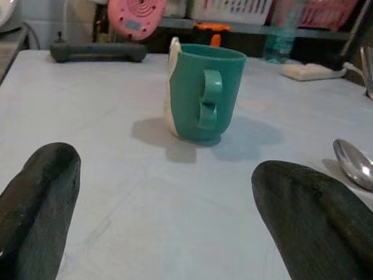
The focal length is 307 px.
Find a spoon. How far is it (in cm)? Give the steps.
Pixel: (359, 165)
Edge pixels: (348, 177), (368, 157)
Span in the image = sqrt((368 - 348)**2 + (177 - 157)**2) = 28 px
Real span ~ 2.6 cm
Depth = focal length * real span / span in the image = 307 * 2.6 / 28 = 28.5 cm
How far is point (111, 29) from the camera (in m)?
0.71
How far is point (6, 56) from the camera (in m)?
0.61
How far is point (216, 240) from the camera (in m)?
0.21
